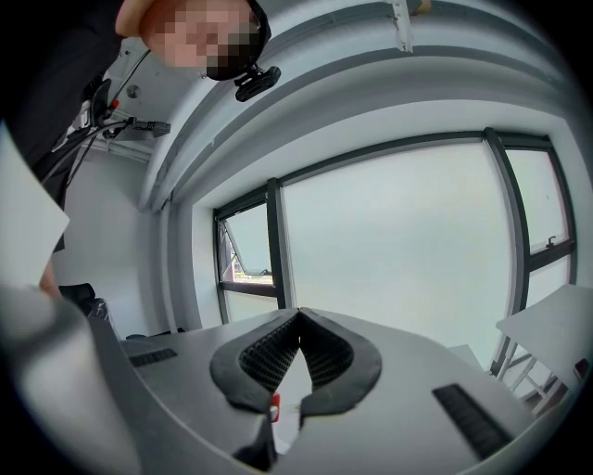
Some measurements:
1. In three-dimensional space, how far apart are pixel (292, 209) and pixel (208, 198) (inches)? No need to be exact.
It comes to 32 inches.
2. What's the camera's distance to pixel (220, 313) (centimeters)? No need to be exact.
Close to 134 centimeters.
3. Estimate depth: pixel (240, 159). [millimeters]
Approximately 854 millimeters.
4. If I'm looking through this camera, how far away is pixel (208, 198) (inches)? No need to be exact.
Maybe 46 inches.
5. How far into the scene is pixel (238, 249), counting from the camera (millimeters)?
1545 millimeters, roughly.
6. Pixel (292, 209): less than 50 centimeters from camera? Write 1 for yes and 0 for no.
0
